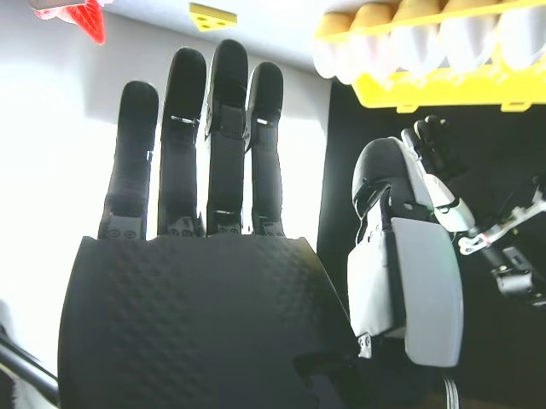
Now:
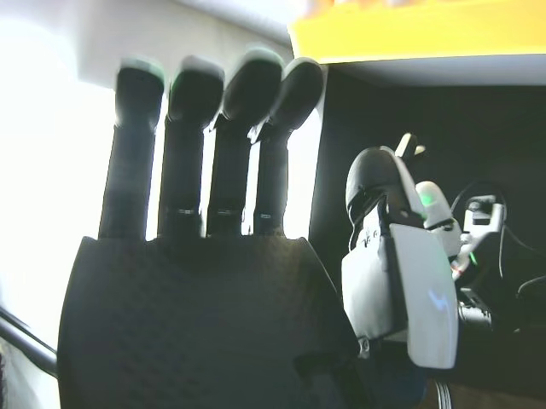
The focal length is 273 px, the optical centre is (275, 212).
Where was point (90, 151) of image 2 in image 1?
[97, 185]
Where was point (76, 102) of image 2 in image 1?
[83, 139]
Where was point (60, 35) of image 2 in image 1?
[66, 75]
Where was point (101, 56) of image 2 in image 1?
[107, 92]
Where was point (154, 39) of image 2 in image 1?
[158, 72]
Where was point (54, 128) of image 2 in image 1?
[62, 165]
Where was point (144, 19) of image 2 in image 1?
[148, 53]
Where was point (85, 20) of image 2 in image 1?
[91, 58]
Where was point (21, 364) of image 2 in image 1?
[33, 398]
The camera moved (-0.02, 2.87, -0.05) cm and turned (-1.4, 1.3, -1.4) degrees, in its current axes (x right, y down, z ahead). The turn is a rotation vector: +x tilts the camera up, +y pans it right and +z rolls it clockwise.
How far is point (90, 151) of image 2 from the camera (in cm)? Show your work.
In image 1: (97, 185)
Lens distortion: too large to triangulate
Estimated depth: about 33.5 cm
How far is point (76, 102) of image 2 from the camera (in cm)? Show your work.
In image 1: (83, 139)
Lens distortion: too large to triangulate
Estimated depth: about 31.3 cm
